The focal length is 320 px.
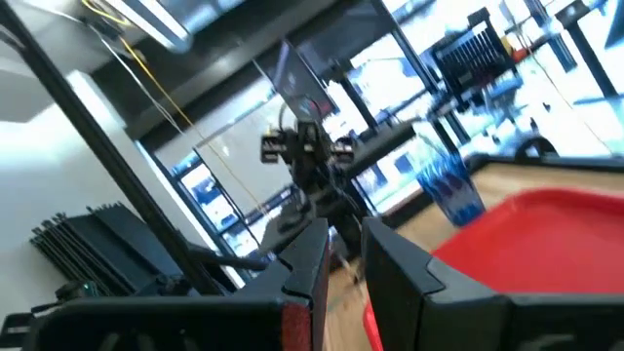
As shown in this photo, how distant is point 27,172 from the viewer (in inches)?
107.38

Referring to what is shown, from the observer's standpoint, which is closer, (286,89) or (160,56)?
(286,89)

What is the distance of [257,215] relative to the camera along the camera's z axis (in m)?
3.528

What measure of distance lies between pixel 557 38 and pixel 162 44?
10.249ft

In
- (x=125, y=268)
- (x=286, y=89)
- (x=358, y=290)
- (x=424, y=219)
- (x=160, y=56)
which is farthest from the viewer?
(x=160, y=56)

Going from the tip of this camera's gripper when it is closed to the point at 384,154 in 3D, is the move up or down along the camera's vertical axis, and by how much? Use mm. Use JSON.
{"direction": "up", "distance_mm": 98}

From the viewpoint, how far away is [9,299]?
1.917 meters

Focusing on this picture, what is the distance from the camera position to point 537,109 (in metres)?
3.353

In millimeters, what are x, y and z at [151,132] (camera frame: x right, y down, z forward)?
(-1799, -477, 3403)

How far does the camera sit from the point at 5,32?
2.115 feet

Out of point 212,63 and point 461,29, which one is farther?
point 212,63

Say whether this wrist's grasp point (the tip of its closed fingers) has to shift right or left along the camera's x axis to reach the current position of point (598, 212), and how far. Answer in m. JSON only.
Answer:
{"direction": "right", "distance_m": 0.348}

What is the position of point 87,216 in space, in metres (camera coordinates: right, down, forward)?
(-2.037, 0.360, 2.764)

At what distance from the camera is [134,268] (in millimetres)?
2675

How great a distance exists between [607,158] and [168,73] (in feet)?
11.849

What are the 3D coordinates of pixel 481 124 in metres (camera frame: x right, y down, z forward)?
(1.787, -0.568, 3.445)

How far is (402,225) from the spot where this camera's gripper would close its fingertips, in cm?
68.6

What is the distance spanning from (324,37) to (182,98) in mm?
1640

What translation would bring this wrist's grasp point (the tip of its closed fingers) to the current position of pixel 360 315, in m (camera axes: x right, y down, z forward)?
(0.061, 0.217, 0.424)

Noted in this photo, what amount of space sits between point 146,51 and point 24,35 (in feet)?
9.907

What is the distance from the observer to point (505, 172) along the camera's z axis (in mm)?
673

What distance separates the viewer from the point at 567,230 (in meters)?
0.409

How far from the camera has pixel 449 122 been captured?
3.451 meters

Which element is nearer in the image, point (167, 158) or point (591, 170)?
point (591, 170)

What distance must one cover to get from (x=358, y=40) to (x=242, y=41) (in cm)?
123.1

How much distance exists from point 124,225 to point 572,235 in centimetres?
342.7

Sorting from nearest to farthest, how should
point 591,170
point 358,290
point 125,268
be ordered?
point 591,170 → point 358,290 → point 125,268
